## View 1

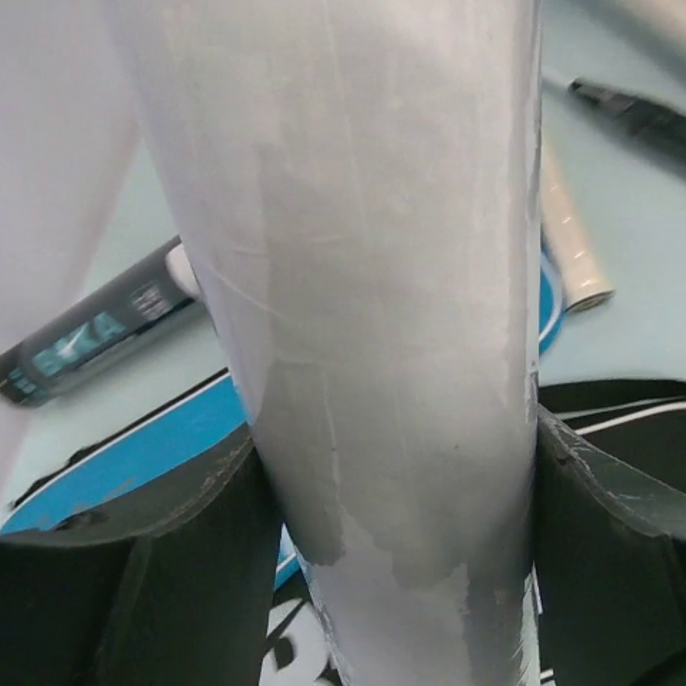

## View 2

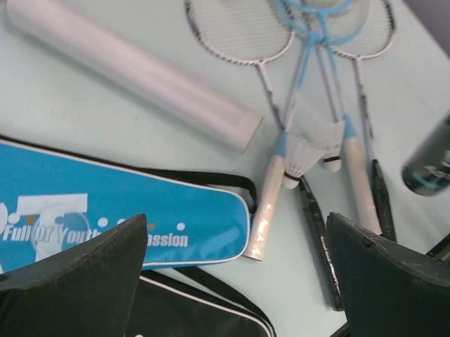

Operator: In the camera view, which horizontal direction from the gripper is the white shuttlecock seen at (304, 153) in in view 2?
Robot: Right.
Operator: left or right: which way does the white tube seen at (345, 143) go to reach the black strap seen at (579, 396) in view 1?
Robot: Right.
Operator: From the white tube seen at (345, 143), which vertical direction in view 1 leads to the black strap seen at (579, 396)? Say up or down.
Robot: Down.
